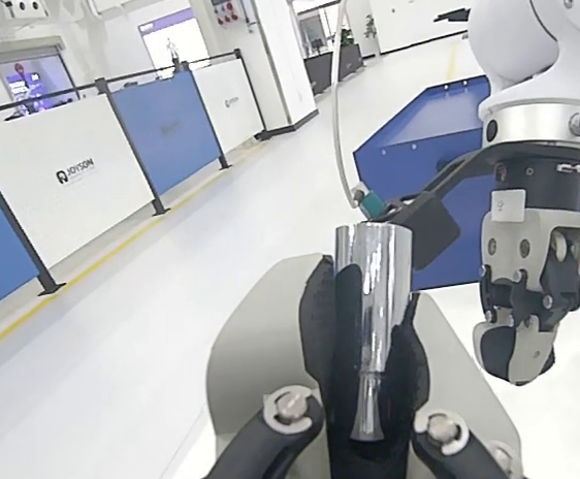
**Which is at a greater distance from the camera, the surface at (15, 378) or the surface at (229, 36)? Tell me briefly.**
The surface at (229, 36) is further.

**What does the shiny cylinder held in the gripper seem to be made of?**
Polished metal

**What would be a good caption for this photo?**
A robot gripper holds a shiny cylindrical part in a bright room with blue and white barrier panels.

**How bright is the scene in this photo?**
The scene is brightly lit, with the pale floor looking almost washed out in places.

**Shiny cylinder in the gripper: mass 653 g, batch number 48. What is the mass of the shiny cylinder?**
653 g

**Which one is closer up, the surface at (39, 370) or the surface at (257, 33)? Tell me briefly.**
The surface at (39, 370), I think.

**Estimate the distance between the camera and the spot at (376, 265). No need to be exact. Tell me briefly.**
Around 0.1 metres.

